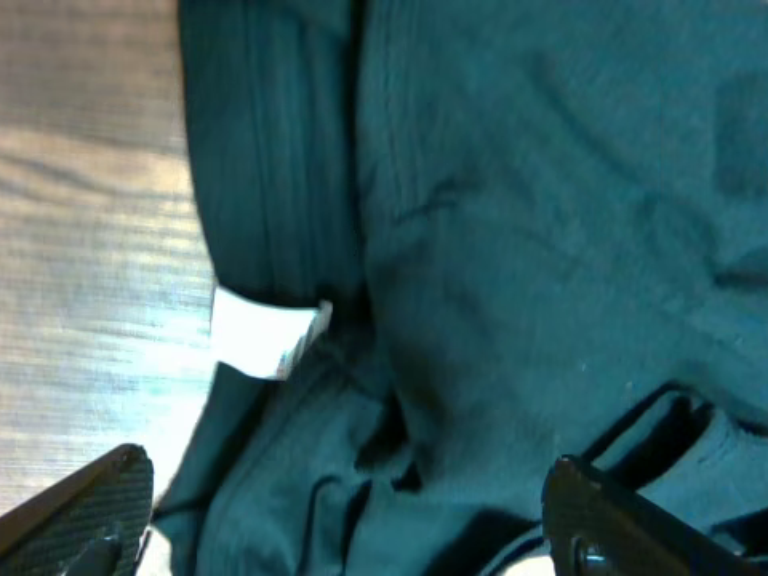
Suppose the dark fabric at (548, 178) gets nudged to the left in the picture; would it end up more centred?
yes

Tapping the small white label at (263, 335) on its left edge sends it which way, away from the centre or toward the centre of the image?
toward the centre

If an object sitting exactly at the photo's centre swapped places with the dark fabric at (548, 178), which way would the dark fabric at (548, 178) move, left or right?
left

